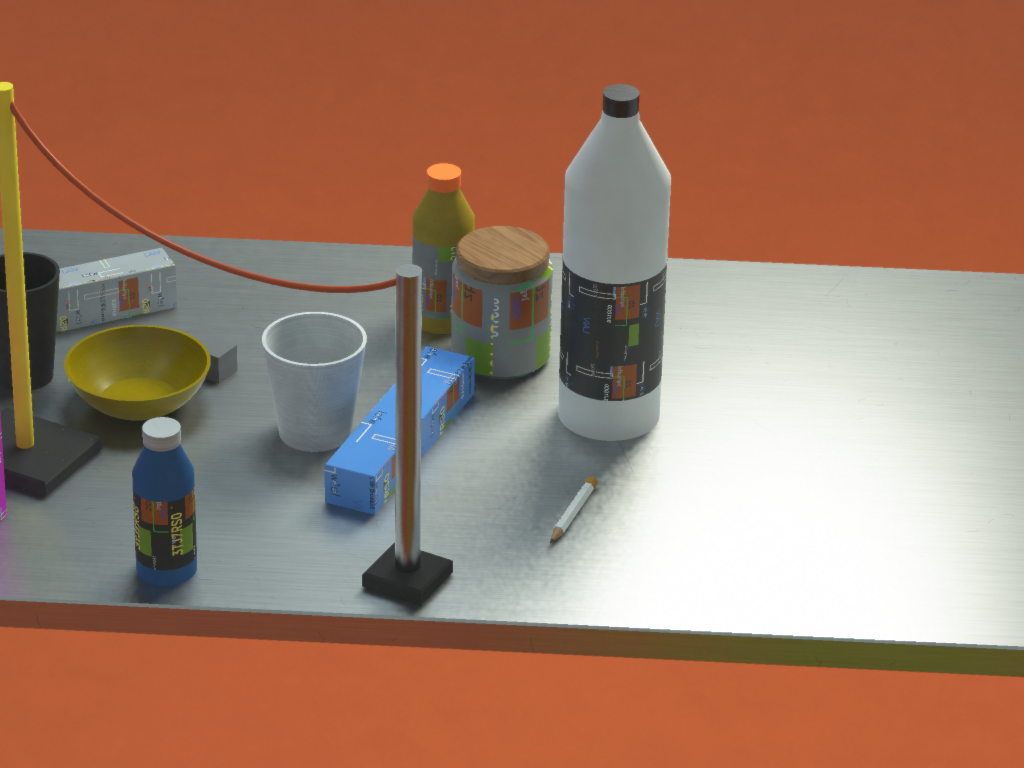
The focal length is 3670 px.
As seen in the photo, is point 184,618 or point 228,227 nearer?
point 184,618

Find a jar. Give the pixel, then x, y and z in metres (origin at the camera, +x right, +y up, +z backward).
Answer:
[502, 301], at (-0.008, 0.071, -3.169)

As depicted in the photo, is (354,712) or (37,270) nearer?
(37,270)

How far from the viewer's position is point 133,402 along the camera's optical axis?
310.0cm

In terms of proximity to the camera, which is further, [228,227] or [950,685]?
[228,227]

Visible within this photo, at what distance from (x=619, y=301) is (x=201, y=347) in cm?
37.8

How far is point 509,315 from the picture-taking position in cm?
317.7

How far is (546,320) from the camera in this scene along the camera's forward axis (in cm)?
320.7

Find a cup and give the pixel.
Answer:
(314,377)

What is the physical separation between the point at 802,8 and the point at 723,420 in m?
2.742

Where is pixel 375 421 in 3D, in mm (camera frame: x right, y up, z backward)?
(-115, -32, -3083)

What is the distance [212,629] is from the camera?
9.598 feet

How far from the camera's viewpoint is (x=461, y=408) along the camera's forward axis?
124.89 inches

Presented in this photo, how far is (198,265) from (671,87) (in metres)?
2.292

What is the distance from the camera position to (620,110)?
118.15 inches

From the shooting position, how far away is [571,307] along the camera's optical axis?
308.8cm

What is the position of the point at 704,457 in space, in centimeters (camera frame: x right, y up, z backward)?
(16.3, -6.2, -311.6)

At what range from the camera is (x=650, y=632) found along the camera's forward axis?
2902 millimetres

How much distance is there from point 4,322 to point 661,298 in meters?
0.563
